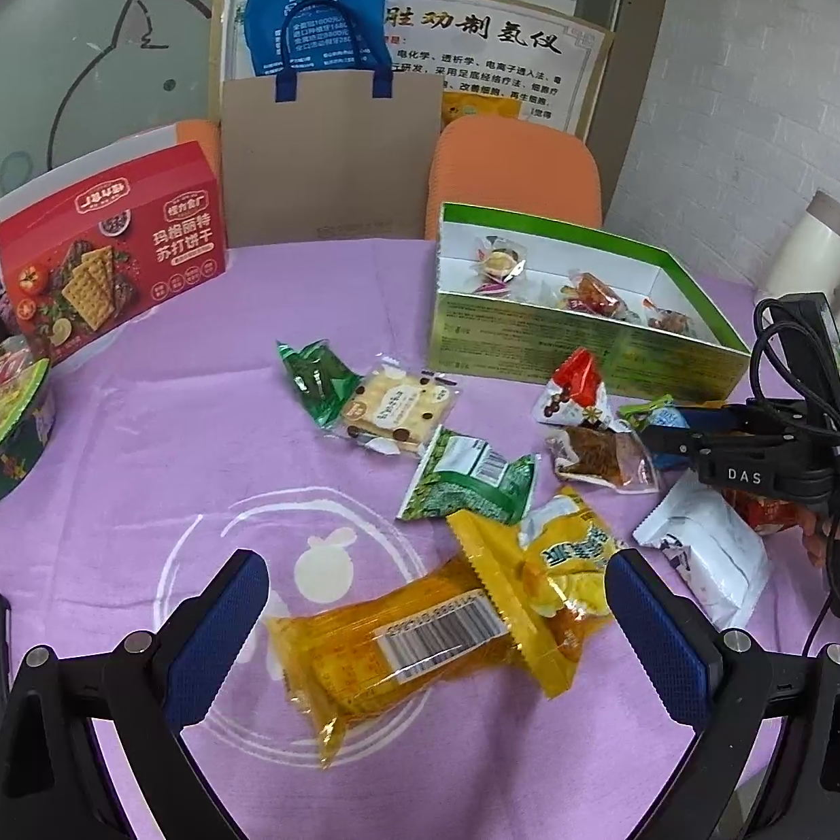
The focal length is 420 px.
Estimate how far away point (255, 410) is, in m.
0.27
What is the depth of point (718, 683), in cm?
5.4
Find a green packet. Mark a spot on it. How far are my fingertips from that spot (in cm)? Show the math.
Where the fingertips would meet: pixel (436, 542), depth ≈ 13.1 cm
Green packet: pixel (323, 381), depth ≈ 26.2 cm
Forward = object depth - fingertip depth = 26.2 - 13.1 = 13.1 cm
Right of the fingertips ≈ -7.3 cm
Down from the fingertips ≈ -6.9 cm
Distance = √(forward² + right² + down²) = √(13.1² + (-7.3)² + (-6.9)²) = 16.5 cm
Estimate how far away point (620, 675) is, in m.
0.18
